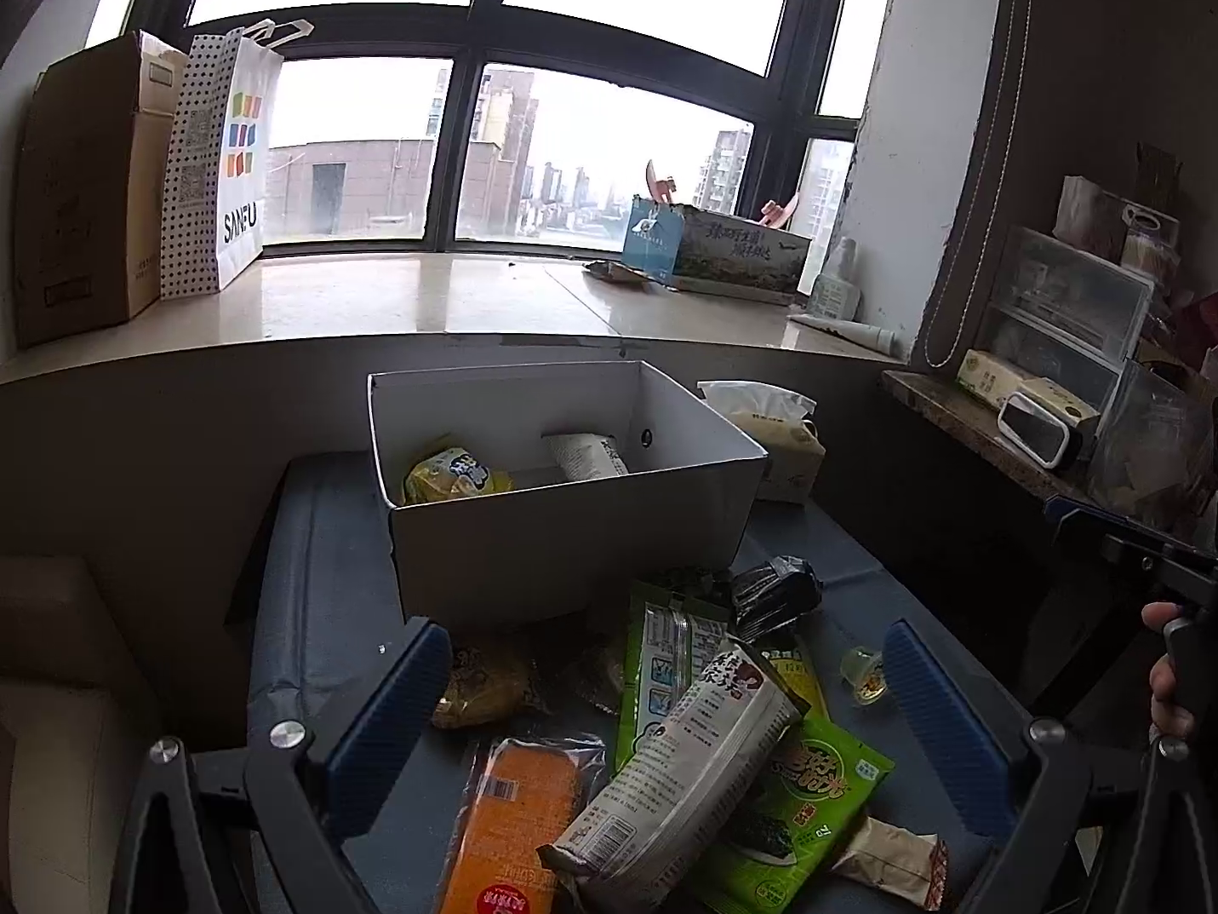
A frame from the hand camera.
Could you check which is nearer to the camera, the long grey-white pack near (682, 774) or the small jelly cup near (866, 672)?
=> long grey-white pack
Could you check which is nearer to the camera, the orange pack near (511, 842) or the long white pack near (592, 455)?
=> orange pack
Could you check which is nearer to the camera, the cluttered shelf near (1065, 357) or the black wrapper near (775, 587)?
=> black wrapper
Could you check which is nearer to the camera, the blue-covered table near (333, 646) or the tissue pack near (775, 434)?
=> blue-covered table
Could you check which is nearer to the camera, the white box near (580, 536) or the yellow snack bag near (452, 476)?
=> white box
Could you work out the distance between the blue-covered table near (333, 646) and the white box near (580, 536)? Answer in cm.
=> 19.9
